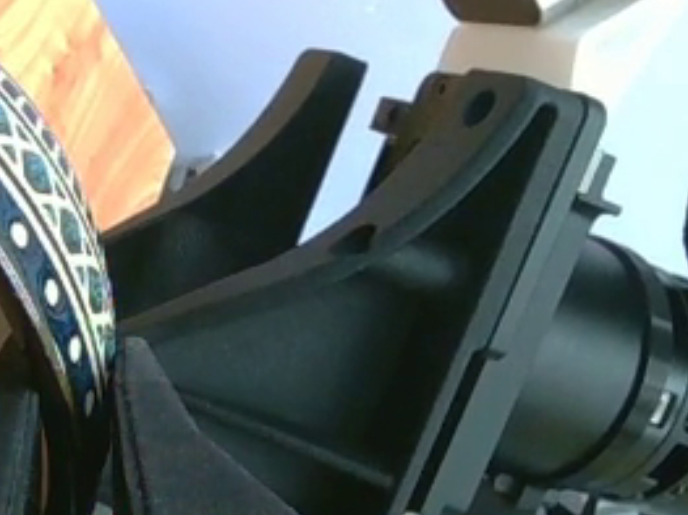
(1) Tell me the distance from the viewpoint to the surface at (43,322).
[A] 20.0 centimetres
[B] 35.0 centimetres
[C] 11.5 centimetres
[D] 6.6 centimetres
Solution: C
(2) Please report the distance between the lens and the surface at (252,254).
[A] 14.9 centimetres
[B] 27.7 centimetres
Solution: B
(3) Please give distance of the surface at (116,16) from the surface at (200,445).
[A] 52.1 centimetres
[B] 5.4 centimetres
[C] 11.5 centimetres
[D] 24.5 centimetres
Solution: A
(4) farther from camera: the surface at (200,445) than the surface at (150,87)?
[A] No
[B] Yes
Solution: A
(5) What's the range from the camera to the surface at (116,16)?
[A] 260.2 centimetres
[B] 59.1 centimetres
[C] 124.0 centimetres
Solution: B
